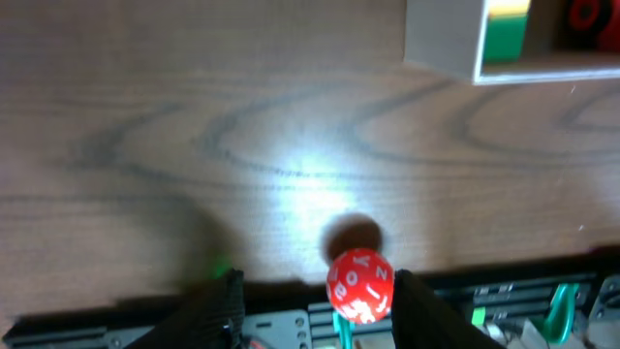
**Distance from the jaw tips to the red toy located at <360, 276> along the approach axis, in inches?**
5.0in.

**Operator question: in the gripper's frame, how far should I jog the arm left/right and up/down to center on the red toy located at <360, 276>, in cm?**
Right 4.1cm / down 12.0cm.

